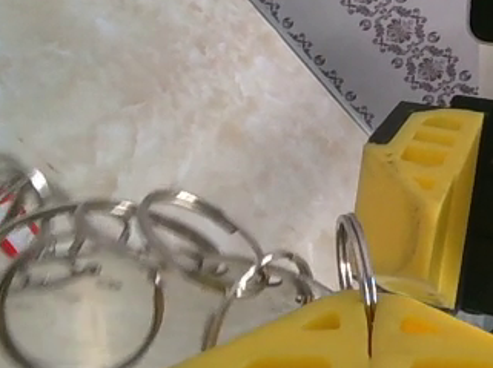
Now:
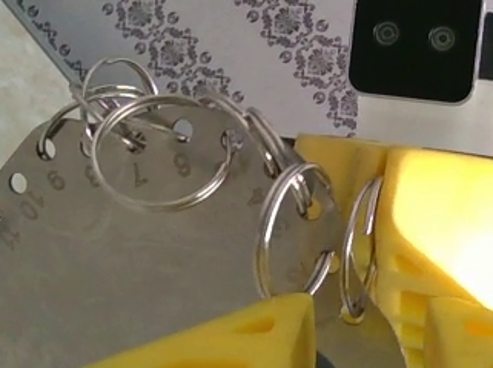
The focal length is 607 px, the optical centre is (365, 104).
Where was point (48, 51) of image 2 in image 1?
out of view
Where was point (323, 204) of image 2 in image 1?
moved
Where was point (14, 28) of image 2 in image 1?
out of view
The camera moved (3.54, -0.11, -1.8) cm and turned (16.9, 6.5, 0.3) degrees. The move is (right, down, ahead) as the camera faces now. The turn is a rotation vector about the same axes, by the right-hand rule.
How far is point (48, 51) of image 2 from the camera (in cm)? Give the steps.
Match in image 1: out of view, so can't triangulate
Depth ≈ 68.5 cm
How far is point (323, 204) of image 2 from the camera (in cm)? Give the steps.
Match in image 1: it moved, so can't triangulate
Depth ≈ 11.5 cm
